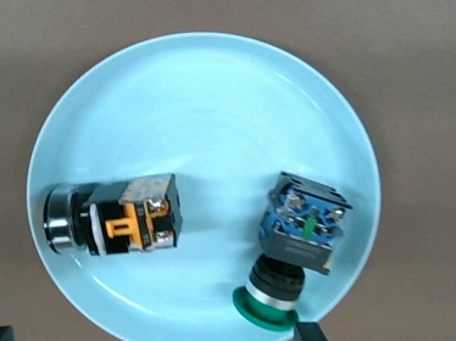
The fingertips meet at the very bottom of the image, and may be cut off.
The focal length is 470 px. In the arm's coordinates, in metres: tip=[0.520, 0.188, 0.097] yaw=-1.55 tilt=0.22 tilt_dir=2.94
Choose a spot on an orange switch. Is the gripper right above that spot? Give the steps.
Orange switch: pixel (120, 218)
Spot straight below the gripper: (173, 234)
Offset right in the image: about -0.026 m
Offset up in the image: about 0.009 m
Image right, in the arm's axes = (cos(yaw), sin(yaw)) = (cos(-1.55), sin(-1.55)) = (0.021, -1.000)
Image up, in the arm's axes = (-sin(yaw), cos(yaw)) = (1.000, 0.021)
Move = offset right * image right + offset up * image up = -0.026 * (0.021, -1.000) + 0.009 * (1.000, 0.021) = (0.008, 0.026) m
Goal = tip + move = (0.520, 0.188) + (0.008, 0.026) = (0.528, 0.214) m
Length of the move = sqrt(0.008^2 + 0.026^2) = 0.027 m
Lined up (within 0.02 m)? 0.027 >= 0.02, so no
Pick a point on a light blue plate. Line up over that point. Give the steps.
Light blue plate: pixel (195, 106)
Spot straight below the gripper: (173, 234)
Offset right in the image: about 0.011 m
Offset up in the image: about 0.057 m
Image right, in the arm's axes = (cos(yaw), sin(yaw)) = (cos(-1.55), sin(-1.55)) = (0.021, -1.000)
Image up, in the arm's axes = (-sin(yaw), cos(yaw)) = (1.000, 0.021)
Move = offset right * image right + offset up * image up = 0.011 * (0.021, -1.000) + 0.057 * (1.000, 0.021) = (0.057, -0.010) m
Goal = tip + move = (0.520, 0.188) + (0.057, -0.010) = (0.577, 0.178) m
Length of the move = sqrt(0.057^2 + (-0.010)^2) = 0.058 m
Lined up to begin with (within 0.02 m)? 0.058 >= 0.02, so no
